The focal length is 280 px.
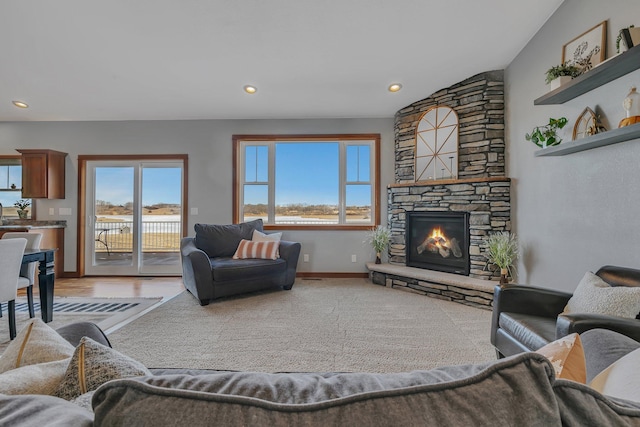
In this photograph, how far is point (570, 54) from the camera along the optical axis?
2406 millimetres

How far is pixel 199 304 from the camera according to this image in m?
3.26

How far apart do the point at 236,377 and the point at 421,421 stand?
301 millimetres

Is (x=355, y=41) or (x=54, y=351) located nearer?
(x=54, y=351)

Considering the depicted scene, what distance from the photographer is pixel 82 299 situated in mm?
3492

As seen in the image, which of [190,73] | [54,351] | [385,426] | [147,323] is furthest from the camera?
[190,73]

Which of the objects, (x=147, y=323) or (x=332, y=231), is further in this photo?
(x=332, y=231)

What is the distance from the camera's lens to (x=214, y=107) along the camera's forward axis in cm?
427

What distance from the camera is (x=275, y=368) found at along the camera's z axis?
1929 millimetres

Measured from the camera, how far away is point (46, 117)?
179 inches

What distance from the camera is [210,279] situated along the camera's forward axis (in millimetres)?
3234

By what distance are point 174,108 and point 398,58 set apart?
3.29 m

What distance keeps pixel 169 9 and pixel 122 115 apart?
2.71 metres

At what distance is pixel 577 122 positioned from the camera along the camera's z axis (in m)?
2.28

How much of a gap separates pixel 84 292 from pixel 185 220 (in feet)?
5.23

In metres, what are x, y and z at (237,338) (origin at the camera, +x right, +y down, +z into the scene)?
(-0.70, 1.05, 2.40)

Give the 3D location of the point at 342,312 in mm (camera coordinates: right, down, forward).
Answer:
(237, 1044, 2994)

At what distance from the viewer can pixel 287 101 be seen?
406cm

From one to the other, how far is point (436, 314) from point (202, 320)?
2373 millimetres

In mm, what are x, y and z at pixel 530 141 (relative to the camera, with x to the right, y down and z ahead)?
(2177, -745, 2938)

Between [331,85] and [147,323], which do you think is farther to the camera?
[331,85]

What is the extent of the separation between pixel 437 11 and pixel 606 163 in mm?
1823

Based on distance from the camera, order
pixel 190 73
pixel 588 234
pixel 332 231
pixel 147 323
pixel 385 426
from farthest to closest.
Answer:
pixel 332 231 > pixel 190 73 > pixel 147 323 > pixel 588 234 > pixel 385 426
